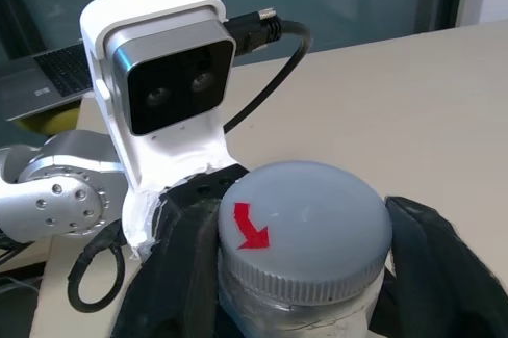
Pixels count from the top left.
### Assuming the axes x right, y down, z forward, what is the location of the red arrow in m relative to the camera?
(-0.003, 0.015, 0.114)

